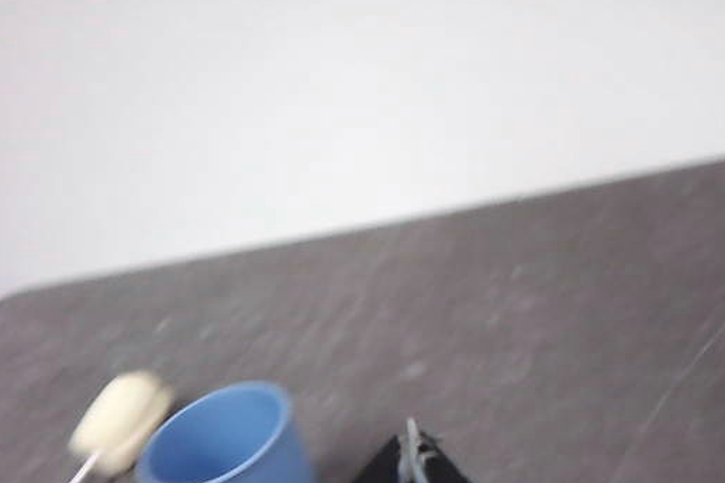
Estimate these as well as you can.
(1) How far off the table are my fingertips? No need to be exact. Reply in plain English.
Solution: The tips are 210 millimetres up.
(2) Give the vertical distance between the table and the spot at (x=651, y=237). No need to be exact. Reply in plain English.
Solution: It's 0 millimetres up.
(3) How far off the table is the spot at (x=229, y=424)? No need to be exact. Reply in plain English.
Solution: It's 85 millimetres up.
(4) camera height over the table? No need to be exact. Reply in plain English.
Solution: The camera is at 301 millimetres.
